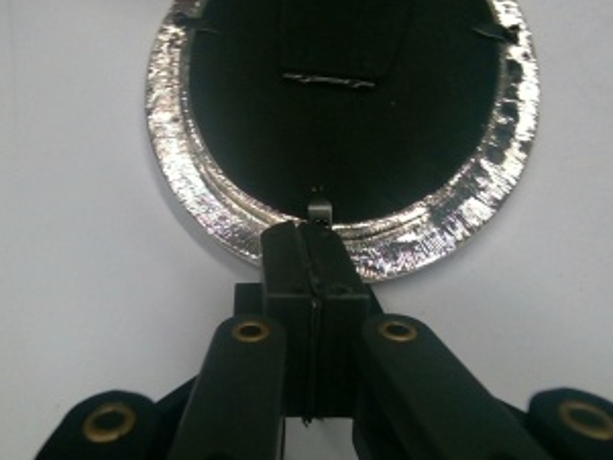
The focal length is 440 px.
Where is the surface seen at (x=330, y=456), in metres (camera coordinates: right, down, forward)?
(0.004, 0.041, 0.081)

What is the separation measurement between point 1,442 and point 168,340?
0.042m

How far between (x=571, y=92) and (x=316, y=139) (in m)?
0.092

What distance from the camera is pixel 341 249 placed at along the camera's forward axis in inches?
3.58

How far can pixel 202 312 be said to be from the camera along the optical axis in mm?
110

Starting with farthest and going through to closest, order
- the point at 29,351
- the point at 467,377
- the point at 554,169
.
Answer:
1. the point at 554,169
2. the point at 29,351
3. the point at 467,377

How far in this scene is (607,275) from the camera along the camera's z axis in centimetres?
12.3

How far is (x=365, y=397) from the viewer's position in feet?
0.232

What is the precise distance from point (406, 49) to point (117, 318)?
12.4 cm

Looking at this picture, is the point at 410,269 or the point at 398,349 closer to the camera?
the point at 398,349

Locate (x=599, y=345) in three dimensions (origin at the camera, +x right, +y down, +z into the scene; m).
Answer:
(0.070, 0.028, 0.113)

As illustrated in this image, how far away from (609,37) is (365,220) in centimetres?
13.2

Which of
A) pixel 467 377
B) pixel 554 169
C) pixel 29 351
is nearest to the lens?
pixel 467 377

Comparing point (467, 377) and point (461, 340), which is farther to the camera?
point (461, 340)

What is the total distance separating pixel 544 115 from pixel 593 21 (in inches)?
2.20

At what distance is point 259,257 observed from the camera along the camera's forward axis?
105 millimetres

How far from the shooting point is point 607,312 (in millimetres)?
118

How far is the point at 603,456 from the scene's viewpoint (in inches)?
2.00

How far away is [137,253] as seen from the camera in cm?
11.7

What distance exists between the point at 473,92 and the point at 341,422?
0.347 feet

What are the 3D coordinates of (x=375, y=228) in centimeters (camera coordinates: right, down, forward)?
(1.6, 0.0, 10.6)

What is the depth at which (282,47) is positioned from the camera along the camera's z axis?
0.149 m
